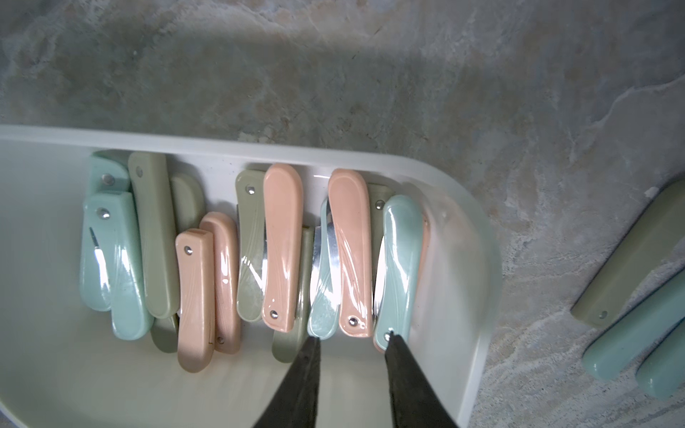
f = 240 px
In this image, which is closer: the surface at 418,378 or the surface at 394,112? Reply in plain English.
Between the surface at 418,378 and the surface at 394,112, the one more in the foreground is the surface at 418,378.
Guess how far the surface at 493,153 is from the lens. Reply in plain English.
The camera sees the surface at 493,153 at a depth of 14.4 centimetres.
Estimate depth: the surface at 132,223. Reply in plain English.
Seen from the camera, the surface at 132,223 lies at a depth of 14.3 centimetres.
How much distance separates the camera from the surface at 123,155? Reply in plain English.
In camera coordinates, the surface at 123,155 has a depth of 14.3 centimetres.
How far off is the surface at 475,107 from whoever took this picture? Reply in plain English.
The range from the camera to the surface at 475,107 is 13.9 centimetres.
